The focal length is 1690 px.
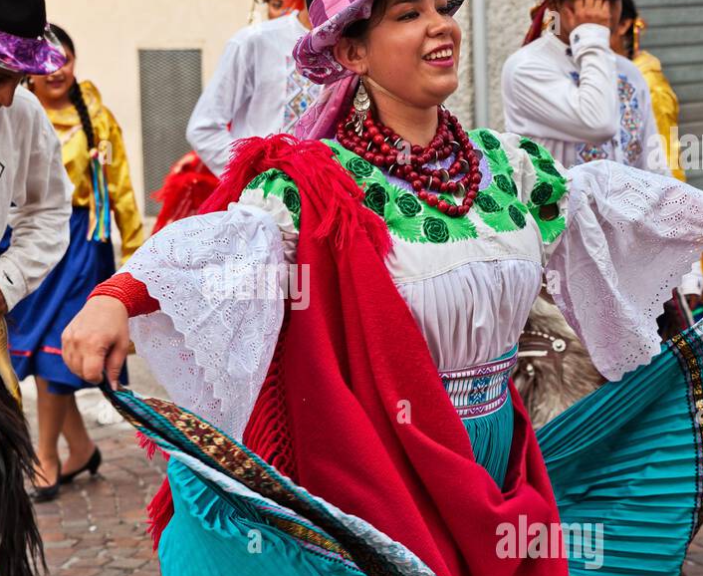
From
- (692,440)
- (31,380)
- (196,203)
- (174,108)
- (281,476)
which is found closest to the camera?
(281,476)

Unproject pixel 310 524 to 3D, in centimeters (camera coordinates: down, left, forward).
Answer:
(41, 7, 293)

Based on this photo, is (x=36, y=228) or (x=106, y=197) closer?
(x=36, y=228)

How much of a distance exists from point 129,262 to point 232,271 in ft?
0.67

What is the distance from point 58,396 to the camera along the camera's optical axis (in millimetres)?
7297

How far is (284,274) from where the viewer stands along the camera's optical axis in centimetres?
321

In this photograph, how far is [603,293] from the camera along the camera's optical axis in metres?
3.77

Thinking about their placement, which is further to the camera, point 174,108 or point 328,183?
point 174,108

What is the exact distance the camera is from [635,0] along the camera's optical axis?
12.9 metres

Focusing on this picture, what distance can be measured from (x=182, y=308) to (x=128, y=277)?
0.13 m

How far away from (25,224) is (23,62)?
79cm

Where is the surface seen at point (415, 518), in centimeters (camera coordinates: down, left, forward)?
(43, -12, 319)

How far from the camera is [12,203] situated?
16.1 ft

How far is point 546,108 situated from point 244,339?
2.72 meters

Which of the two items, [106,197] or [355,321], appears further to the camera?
[106,197]

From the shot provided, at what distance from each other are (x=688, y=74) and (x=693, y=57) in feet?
0.48

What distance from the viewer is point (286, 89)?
269 inches

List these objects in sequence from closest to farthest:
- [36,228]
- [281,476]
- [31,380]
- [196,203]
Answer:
[281,476], [36,228], [196,203], [31,380]

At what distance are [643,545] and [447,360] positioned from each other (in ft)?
2.31

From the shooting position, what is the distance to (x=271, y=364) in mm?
3244

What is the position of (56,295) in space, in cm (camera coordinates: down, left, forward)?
(3, 130, 741)

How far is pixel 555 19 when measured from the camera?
5934mm

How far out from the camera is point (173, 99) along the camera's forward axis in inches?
484
